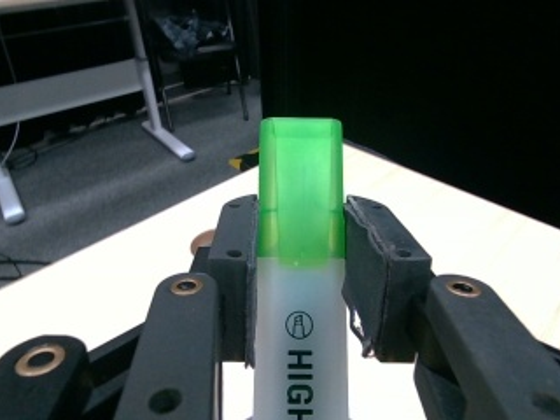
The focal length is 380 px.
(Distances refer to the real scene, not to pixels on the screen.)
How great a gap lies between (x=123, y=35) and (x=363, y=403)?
203.2 cm

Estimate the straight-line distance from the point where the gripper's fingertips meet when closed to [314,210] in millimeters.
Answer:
18

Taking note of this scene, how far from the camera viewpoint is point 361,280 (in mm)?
89

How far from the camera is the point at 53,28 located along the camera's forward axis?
161.8cm

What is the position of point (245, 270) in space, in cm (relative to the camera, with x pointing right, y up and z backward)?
(-0.7, -1.2, -7.5)

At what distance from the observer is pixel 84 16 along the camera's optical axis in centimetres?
168.2

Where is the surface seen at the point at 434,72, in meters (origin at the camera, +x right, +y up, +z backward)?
(0.336, 0.299, -0.831)

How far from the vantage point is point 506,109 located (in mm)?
733

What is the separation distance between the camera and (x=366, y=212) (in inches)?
3.79

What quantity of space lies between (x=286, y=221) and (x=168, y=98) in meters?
2.64

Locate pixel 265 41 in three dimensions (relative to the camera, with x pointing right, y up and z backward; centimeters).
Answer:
(-5.2, 57.4, -128.7)

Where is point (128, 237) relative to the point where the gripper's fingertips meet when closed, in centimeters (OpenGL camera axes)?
(-15.8, -2.0, -26.2)

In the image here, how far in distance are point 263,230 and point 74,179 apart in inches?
73.93

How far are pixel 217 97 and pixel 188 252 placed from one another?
2372 millimetres

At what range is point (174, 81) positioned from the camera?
250.4 centimetres

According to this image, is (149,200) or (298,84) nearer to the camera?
(298,84)

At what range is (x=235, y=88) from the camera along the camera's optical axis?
2.69 metres

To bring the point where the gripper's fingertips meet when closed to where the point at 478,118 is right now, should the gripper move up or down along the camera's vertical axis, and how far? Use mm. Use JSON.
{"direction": "up", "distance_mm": 196}

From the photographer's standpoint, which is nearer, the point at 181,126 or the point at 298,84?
the point at 298,84

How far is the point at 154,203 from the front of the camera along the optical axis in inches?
60.80

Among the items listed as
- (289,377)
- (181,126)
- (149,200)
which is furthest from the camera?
(181,126)

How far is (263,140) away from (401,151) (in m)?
0.94

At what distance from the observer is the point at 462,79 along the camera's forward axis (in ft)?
2.58

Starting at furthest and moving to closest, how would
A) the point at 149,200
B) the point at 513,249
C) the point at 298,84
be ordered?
the point at 149,200
the point at 298,84
the point at 513,249

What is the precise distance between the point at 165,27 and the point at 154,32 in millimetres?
62

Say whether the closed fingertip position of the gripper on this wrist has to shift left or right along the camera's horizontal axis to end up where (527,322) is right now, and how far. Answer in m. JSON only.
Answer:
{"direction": "right", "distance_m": 0.180}

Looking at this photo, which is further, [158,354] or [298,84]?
[298,84]
